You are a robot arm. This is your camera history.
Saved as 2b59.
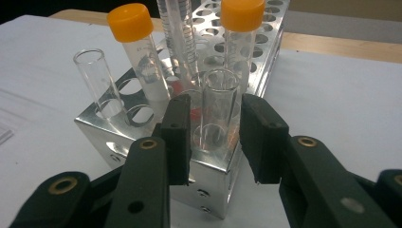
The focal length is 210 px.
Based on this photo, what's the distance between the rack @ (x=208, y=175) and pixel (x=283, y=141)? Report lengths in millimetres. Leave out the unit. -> 44
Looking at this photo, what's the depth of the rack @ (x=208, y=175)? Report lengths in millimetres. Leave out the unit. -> 105
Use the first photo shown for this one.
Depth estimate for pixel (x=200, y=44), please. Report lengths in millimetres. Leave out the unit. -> 182
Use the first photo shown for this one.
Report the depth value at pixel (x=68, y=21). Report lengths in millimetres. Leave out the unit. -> 435
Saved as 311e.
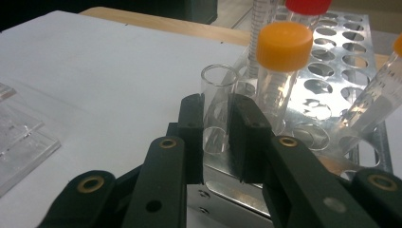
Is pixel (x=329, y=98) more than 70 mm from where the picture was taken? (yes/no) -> yes
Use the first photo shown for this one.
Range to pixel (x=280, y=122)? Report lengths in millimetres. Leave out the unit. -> 78
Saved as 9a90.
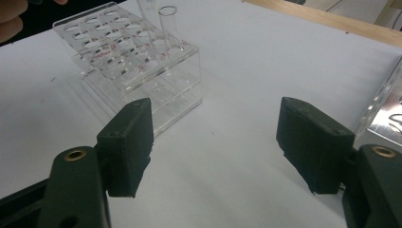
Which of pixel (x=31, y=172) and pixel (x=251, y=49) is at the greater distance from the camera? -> pixel (x=251, y=49)
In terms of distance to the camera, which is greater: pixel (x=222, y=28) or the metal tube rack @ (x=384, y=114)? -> pixel (x=222, y=28)
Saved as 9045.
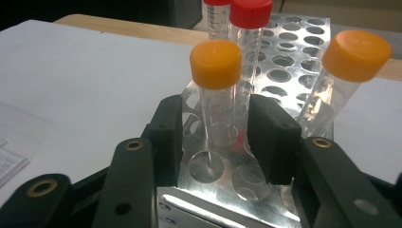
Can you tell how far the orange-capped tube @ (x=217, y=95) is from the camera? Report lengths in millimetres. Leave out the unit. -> 77
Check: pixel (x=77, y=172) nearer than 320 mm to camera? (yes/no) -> yes
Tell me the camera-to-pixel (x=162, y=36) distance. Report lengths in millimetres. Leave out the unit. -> 417
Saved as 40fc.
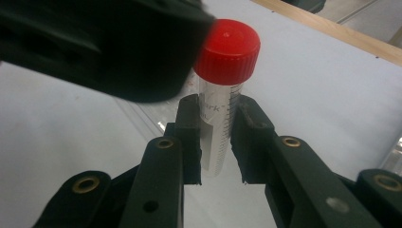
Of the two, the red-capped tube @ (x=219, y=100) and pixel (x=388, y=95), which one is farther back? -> pixel (x=388, y=95)
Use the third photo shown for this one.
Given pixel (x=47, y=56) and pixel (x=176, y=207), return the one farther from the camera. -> pixel (x=47, y=56)
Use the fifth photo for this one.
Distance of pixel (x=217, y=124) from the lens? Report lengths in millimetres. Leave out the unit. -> 88
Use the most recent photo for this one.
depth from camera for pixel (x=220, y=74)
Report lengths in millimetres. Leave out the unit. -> 65
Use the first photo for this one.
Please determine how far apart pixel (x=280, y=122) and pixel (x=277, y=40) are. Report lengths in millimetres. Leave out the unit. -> 152
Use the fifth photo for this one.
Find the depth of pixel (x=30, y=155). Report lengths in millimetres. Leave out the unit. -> 208
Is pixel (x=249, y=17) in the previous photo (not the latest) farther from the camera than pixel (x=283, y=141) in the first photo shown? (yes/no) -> yes
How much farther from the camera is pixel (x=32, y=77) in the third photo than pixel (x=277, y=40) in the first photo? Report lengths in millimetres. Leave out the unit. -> 83
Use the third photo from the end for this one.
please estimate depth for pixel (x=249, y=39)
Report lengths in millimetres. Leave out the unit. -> 321
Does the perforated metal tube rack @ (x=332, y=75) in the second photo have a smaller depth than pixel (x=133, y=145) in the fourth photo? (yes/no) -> no
